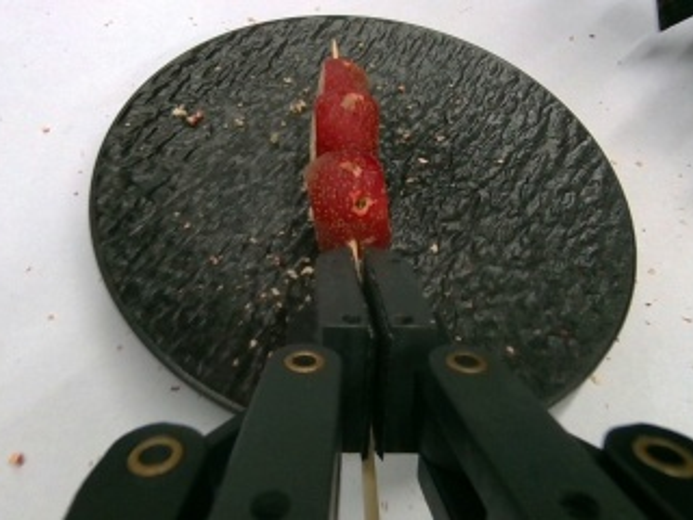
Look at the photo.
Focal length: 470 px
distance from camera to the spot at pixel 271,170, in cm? 20 cm.
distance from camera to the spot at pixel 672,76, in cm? 29 cm.
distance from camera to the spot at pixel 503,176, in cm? 21 cm.
